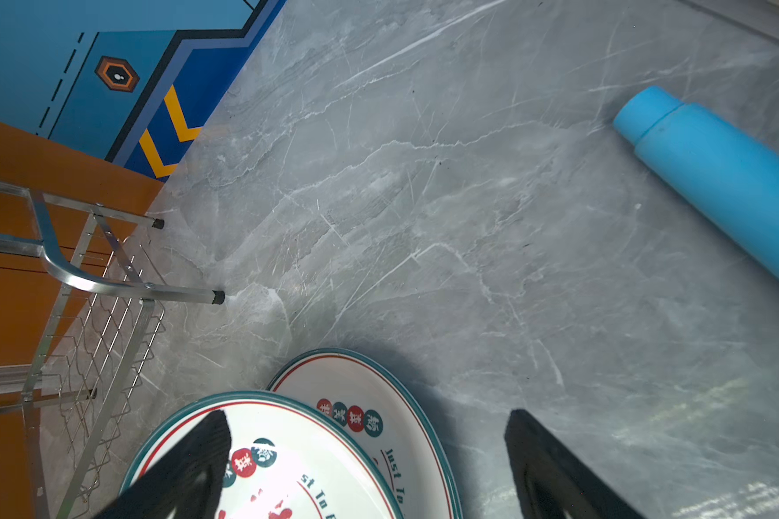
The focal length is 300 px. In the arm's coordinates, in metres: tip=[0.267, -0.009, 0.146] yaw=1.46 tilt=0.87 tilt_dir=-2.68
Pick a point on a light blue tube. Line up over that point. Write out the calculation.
Light blue tube: at (721, 188)
Where the gripper would land: (473, 373)
Offset right in the image ~ 0.127 m
Offset up in the image ~ 0.088 m
Image right, in the arm's axes = (cos(yaw), sin(yaw)) = (cos(1.46), sin(1.46)) = (0.111, 0.994)
Image up, in the arm's axes = (-sin(yaw), cos(yaw)) = (-0.994, 0.111)
Move = offset right * image right + offset up * image up = 0.127 * (0.111, 0.994) + 0.088 * (-0.994, 0.111) = (-0.073, 0.136) m
Target = tip + move = (0.267, -0.009) + (-0.073, 0.136) = (0.194, 0.127) m
Length of the move = sqrt((-0.073)**2 + 0.136**2) = 0.154 m
Lined up to begin with (within 0.02 m)? 0.154 >= 0.02, so no
